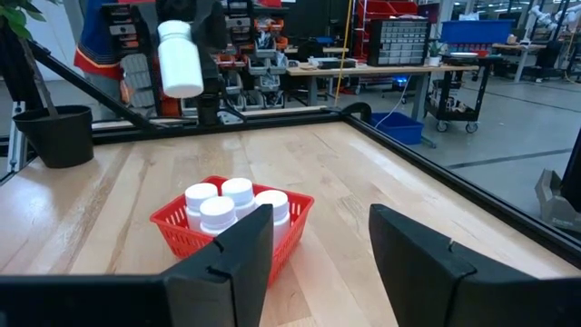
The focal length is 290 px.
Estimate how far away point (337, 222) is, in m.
0.393
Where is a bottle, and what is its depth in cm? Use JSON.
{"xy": [273, 196], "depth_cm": 32.0}
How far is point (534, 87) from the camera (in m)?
5.204
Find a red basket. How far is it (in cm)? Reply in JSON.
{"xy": [186, 240], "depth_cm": 30.1}
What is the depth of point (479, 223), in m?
0.389
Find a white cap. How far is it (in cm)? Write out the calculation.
Position in the image: (202, 191)
Edges: (187, 204), (211, 184)
Span in pixels = √((211 − 187)² + (204 − 184)²) = 31 px
Physical span ≈ 3.5 cm
Distance = focal length × physical span / span in pixels = 290 × 3.5 / 31 = 32.7 cm
